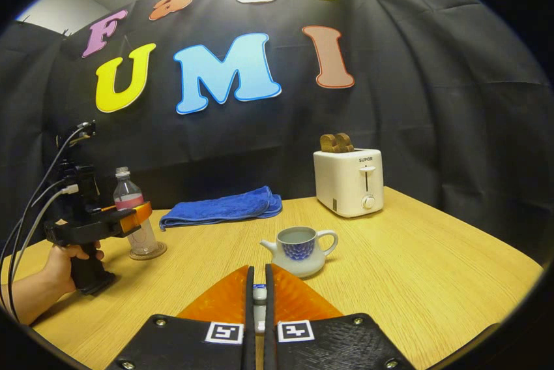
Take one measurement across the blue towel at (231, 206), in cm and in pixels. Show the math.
True size ≈ 34.8 cm
Edges: (162, 216), (281, 199)
Size in the image = √((281 − 162)² + (216 − 199)²) = 120 px
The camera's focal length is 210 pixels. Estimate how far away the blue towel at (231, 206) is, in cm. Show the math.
Depth = focal length × true size / size in the image = 210 × 34.8 / 120 = 60.9 cm
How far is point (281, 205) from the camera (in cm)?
58.7
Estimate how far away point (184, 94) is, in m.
0.614
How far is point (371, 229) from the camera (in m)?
0.362
